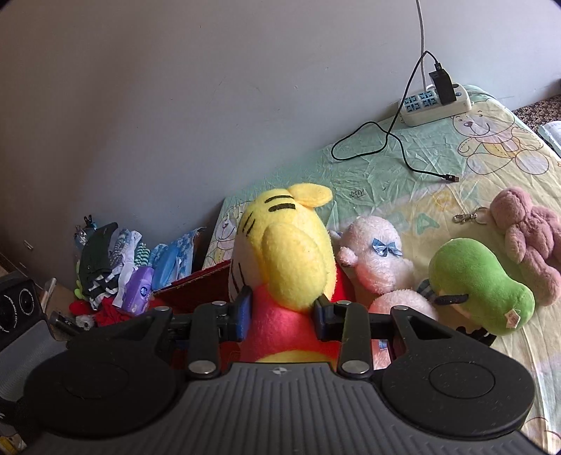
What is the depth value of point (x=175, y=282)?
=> roughly 368 mm
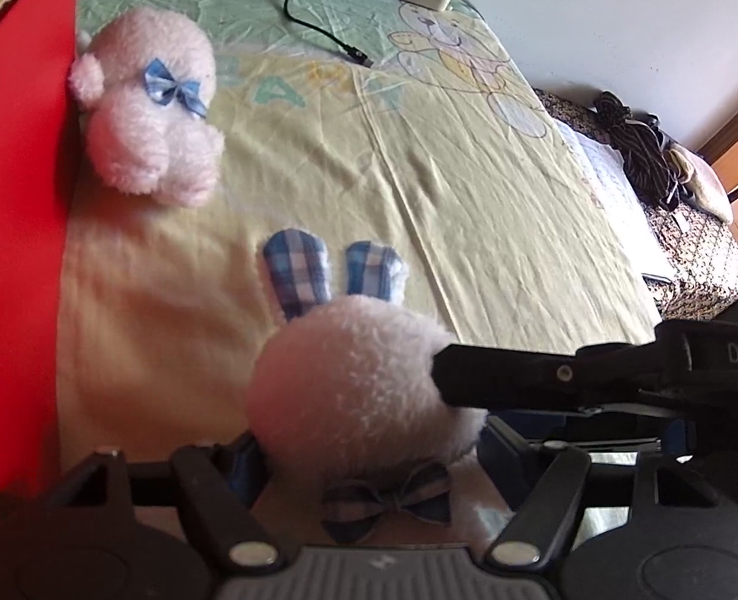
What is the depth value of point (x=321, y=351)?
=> roughly 126 mm
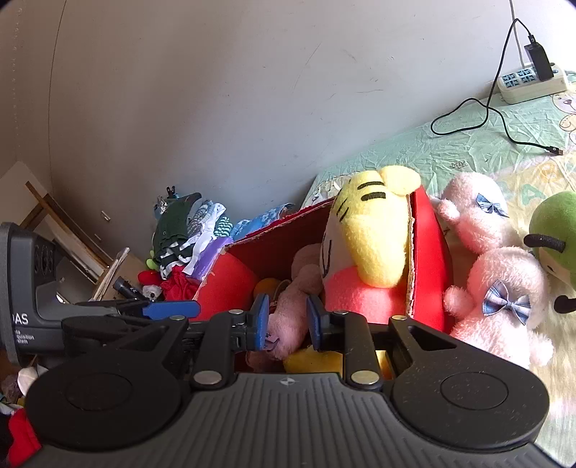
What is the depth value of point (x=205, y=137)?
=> roughly 800 mm
